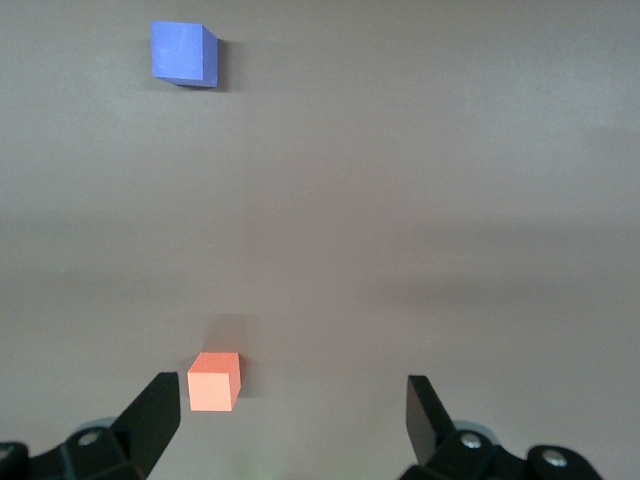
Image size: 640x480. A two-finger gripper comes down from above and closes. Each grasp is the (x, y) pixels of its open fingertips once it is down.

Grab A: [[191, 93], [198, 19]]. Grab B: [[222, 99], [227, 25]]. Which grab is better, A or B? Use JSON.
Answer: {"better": "A", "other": "slips"}

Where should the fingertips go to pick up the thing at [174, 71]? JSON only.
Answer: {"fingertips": [[186, 17], [188, 95]]}

